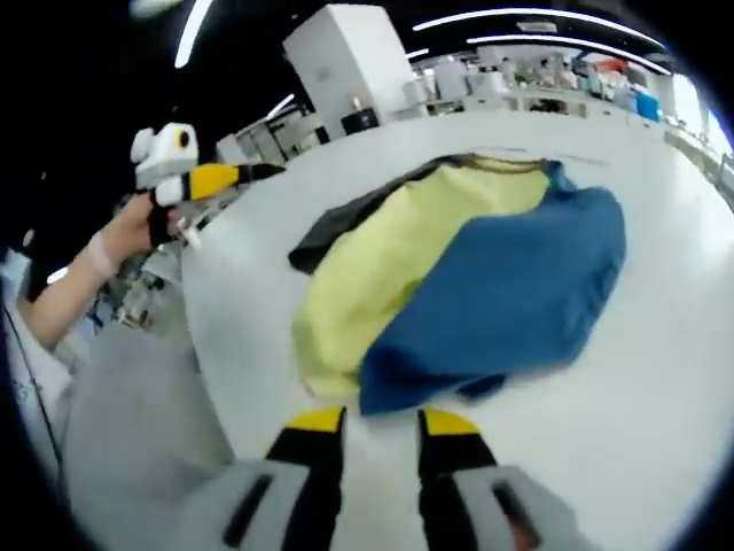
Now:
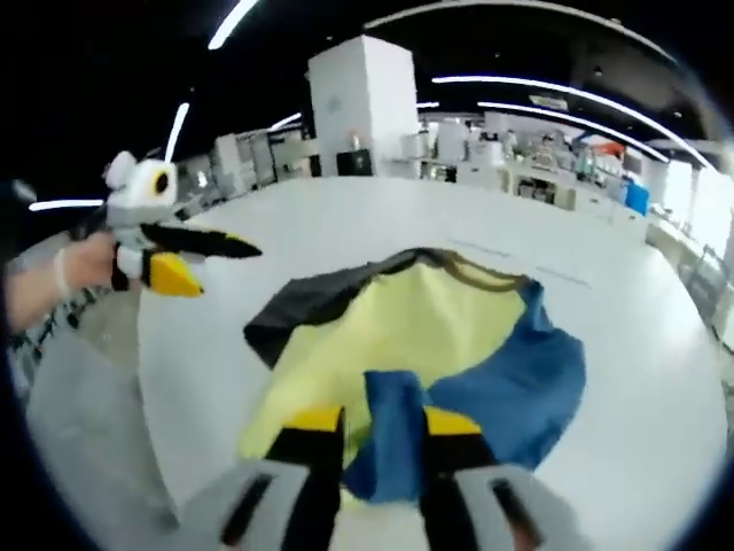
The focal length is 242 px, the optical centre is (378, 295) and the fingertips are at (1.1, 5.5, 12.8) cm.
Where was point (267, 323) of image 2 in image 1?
[309, 245]
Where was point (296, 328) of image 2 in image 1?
[335, 239]
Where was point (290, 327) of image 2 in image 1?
[330, 241]
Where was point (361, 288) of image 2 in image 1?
[392, 193]
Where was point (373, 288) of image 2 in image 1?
[403, 191]
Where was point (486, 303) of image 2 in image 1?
[513, 182]
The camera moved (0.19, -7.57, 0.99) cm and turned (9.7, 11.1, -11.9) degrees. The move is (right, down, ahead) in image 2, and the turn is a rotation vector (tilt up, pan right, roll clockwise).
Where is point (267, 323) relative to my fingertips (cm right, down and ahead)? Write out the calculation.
Match in image 1: (309, 245)
Lens distortion: too large to triangulate
Depth ≈ 27.8 cm
Right of the camera ≈ -13.8 cm
Down from the camera ≈ 3.4 cm
From the fingertips = (right, down, depth) − fingertips = (-13.8, 3.4, 27.8) − (1.1, 5.5, 12.8) = (-14.9, -2.1, 15.0) cm
Between the fingers? no
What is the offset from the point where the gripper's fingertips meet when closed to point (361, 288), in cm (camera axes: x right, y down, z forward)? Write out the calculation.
Match in image 1: (392, 193)
Lens distortion: too large to triangulate
Depth ≈ 31.6 cm
Right of the camera = (x − centre x) × depth ÷ focal length = (361 − 378) × 31.6 ÷ 242 = -2.2 cm
Down from the camera = (y − centre y) × depth ÷ focal length = (288 − 295) × 31.6 ÷ 242 = -0.9 cm
From the fingertips = (right, down, depth) − fingertips = (-2.2, -0.9, 31.6) − (1.1, 5.5, 12.8) = (-3.3, -6.4, 18.8) cm
Between the fingers? no
